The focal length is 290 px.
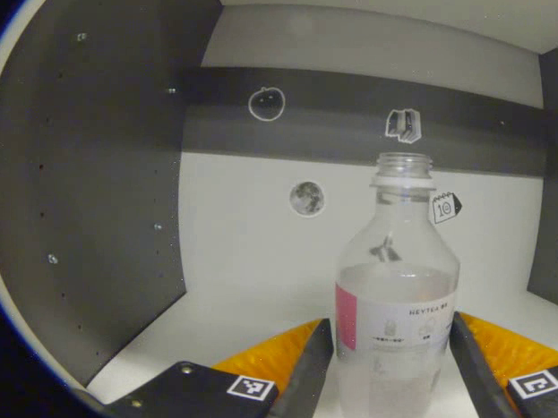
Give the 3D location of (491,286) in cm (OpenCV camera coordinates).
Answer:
(29.4, 14.5, 32.2)

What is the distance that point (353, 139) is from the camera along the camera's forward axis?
0.319 metres

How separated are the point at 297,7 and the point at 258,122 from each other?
0.194m

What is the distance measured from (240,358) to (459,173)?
340 millimetres

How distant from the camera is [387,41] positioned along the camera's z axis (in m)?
0.293

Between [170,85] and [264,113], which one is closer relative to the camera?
[170,85]

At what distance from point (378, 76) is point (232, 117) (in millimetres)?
190

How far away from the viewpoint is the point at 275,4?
0.307 metres

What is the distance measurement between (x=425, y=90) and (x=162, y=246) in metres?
0.389

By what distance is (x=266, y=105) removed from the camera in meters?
0.326

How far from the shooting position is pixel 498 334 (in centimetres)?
9.5

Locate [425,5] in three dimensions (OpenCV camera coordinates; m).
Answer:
(0.161, -0.297, 0.242)

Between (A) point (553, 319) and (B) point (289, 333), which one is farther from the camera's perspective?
(A) point (553, 319)

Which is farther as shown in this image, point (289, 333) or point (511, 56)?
point (511, 56)

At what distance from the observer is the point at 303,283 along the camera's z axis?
0.351m

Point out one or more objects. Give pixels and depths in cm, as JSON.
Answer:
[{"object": "white cabinet shelf", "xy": [231, 295], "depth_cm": 36.4}]

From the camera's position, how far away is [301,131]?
0.326m

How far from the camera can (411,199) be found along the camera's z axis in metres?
0.114
